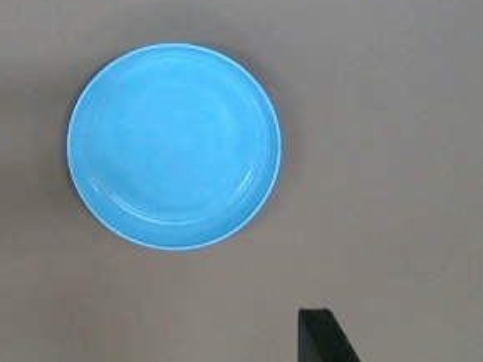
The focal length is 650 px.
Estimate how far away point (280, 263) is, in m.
0.642
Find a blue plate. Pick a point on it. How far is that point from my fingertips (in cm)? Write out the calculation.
Where the fingertips would meet: at (107, 322), depth ≈ 16.4 cm
Blue plate: at (175, 146), depth ≈ 61.9 cm
Ahead = object depth - fingertip depth = 61.9 - 16.4 = 45.5 cm
Right of the fingertips ≈ 3.5 cm
Down from the fingertips ≈ -0.2 cm
Distance = √(ahead² + right² + down²) = √(45.5² + 3.5² + (-0.2)²) = 45.6 cm
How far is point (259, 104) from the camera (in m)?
0.598
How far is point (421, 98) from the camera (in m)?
0.606
